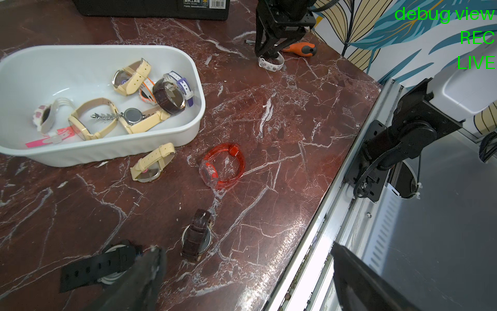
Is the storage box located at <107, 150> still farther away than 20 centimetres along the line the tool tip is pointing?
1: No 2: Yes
1
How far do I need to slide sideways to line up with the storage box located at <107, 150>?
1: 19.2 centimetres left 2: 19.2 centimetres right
1
